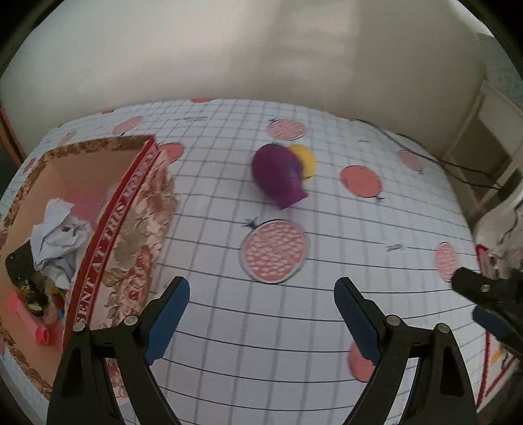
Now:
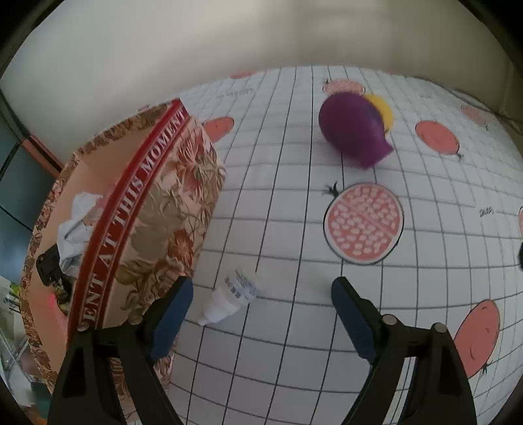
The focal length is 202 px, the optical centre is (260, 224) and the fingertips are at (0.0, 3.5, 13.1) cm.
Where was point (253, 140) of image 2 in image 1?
[196, 171]
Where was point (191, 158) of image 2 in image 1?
[157, 187]
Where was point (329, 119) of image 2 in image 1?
[258, 165]
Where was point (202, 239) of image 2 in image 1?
[158, 253]
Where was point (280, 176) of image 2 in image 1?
[212, 207]
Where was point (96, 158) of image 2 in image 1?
[65, 163]
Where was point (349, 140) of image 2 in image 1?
[271, 185]
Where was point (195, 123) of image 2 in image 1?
[162, 157]
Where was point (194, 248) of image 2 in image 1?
[152, 260]
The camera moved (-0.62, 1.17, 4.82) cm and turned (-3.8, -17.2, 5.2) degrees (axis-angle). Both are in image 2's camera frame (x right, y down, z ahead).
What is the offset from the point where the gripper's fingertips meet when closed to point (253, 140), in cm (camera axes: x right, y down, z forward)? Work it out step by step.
In image 1: (196, 171)
Lens distortion: too large to triangulate
Depth by eye ≈ 21.2 cm
Right of the camera ≈ -0.8 cm
Down from the camera ≈ -9.4 cm
Offset = (right, down, depth) − fingertips = (-0.8, -9.4, 21.2) − (0.0, 3.5, 13.1) = (-0.8, -12.9, 8.1) cm
Would the fingertips close on that exact spot? no
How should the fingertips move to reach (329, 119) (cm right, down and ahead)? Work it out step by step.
In image 1: (258, 165)
Lens distortion: too large to triangulate
Depth by eye ≈ 14.1 cm
Right of the camera ≈ 5.6 cm
Down from the camera ≈ -8.5 cm
Offset = (right, down, depth) − fingertips = (5.6, -8.5, 14.1) − (0.0, 3.5, 13.1) = (5.6, -12.0, 1.0) cm
Would the fingertips close on that exact spot? no
